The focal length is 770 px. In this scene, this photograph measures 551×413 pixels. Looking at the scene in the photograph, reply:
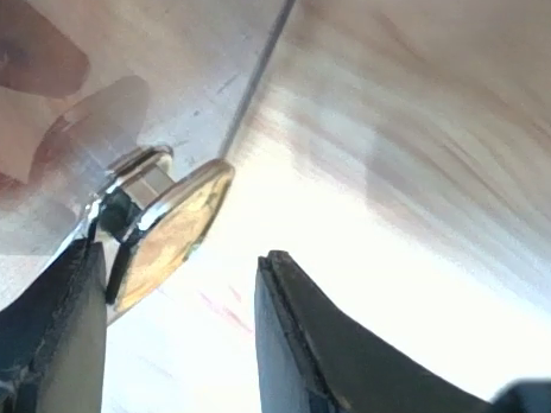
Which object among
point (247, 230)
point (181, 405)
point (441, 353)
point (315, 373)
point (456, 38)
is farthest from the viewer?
point (181, 405)

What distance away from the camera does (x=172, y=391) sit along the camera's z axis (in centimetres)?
29.7

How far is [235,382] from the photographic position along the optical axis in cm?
25.3

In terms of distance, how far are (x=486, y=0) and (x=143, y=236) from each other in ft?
0.217

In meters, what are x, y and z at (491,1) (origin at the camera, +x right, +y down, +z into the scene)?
(0.032, -0.031, 0.119)

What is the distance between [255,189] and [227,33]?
65 millimetres

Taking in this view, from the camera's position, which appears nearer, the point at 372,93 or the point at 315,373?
the point at 315,373

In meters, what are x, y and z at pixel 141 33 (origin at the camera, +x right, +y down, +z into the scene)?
(-0.019, -0.024, 0.105)

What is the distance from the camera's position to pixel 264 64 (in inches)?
6.05

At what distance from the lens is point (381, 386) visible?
8.2 centimetres

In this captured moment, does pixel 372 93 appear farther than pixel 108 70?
Yes

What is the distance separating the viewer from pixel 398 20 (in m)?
0.132

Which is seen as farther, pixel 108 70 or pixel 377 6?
pixel 377 6

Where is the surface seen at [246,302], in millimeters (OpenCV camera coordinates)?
(-9, 27, 219)

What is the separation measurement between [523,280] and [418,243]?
0.071ft

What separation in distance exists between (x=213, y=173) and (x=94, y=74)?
4.0 centimetres

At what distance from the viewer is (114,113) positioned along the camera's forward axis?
11.3cm

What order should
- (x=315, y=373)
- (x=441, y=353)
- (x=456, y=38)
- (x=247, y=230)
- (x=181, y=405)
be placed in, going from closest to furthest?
(x=315, y=373) < (x=456, y=38) < (x=441, y=353) < (x=247, y=230) < (x=181, y=405)

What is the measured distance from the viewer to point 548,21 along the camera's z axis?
0.375 feet

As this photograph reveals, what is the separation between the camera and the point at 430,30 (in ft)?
0.422

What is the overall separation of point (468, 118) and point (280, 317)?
0.052m

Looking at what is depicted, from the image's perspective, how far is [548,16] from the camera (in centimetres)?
11.4
